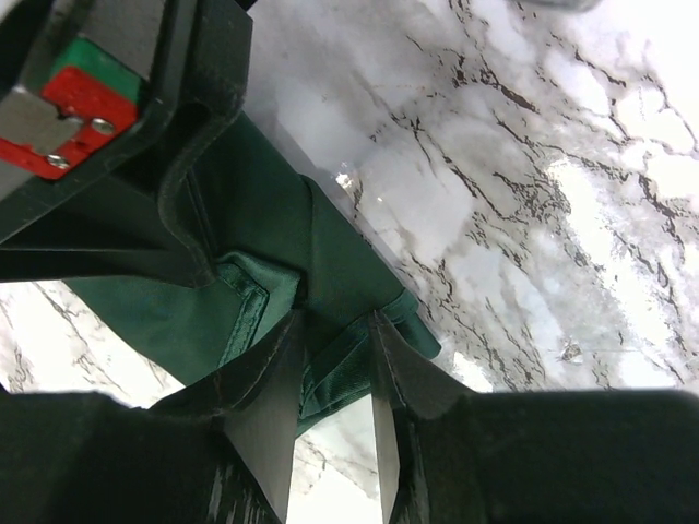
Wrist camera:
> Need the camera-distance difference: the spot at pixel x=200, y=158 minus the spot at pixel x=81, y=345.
-0.061 m.
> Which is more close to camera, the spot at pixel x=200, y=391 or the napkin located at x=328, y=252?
The spot at pixel x=200, y=391.
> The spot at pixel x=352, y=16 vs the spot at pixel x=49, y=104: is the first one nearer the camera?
No.
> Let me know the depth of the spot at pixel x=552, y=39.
0.122 m.
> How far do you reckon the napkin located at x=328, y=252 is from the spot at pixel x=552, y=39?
0.094 m.
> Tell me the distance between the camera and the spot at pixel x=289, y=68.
0.146 m.
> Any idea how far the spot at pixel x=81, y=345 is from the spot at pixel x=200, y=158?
0.130 m.
